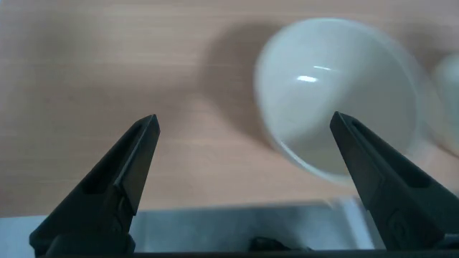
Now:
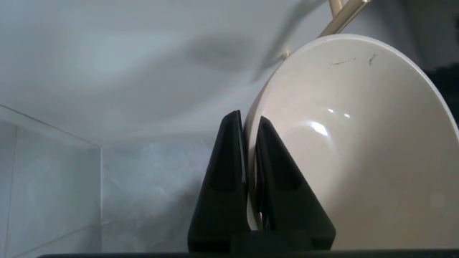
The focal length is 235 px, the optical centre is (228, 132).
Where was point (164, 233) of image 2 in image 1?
out of view
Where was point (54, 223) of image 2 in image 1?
out of view
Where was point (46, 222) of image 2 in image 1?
out of view
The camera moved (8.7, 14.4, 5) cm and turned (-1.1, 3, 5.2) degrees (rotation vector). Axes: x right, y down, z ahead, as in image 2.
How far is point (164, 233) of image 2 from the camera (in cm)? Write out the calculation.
In image 1: out of view, so can't triangulate
Depth ≈ 77.7 cm
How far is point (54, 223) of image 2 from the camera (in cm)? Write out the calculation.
In image 1: out of view, so can't triangulate
Depth ≈ 49.1 cm
